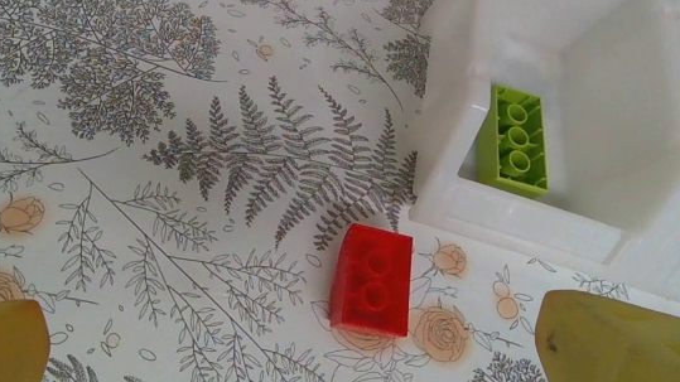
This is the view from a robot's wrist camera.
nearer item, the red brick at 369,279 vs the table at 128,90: The red brick.
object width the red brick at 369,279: 36 millimetres.
